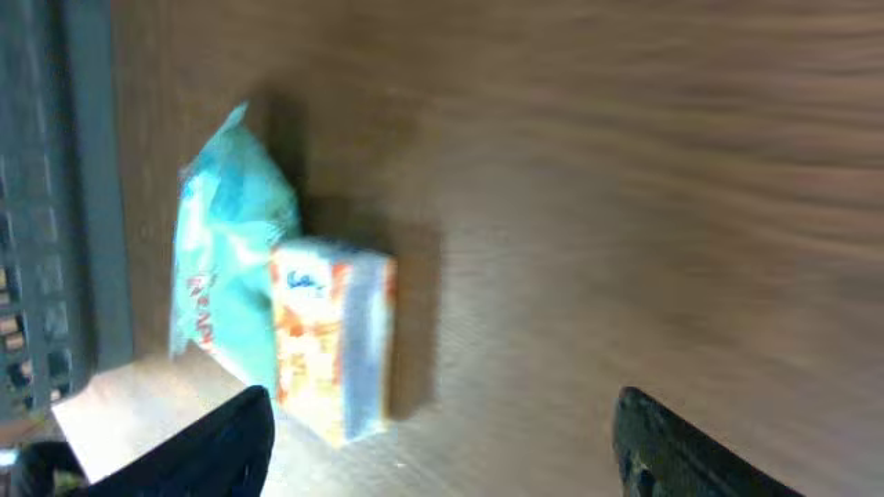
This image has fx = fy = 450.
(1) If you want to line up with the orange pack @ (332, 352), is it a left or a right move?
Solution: Left.
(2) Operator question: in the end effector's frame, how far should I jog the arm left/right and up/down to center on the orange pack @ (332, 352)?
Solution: Left 0.040 metres, down 0.034 metres.
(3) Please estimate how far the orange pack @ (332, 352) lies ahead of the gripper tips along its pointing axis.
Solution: 0.063 metres.
